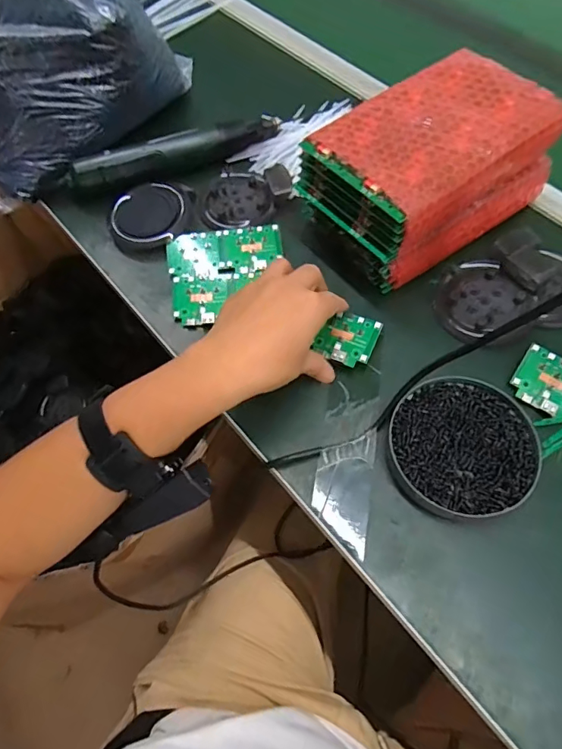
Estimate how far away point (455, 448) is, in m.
0.371
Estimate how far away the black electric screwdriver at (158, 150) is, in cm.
53.3
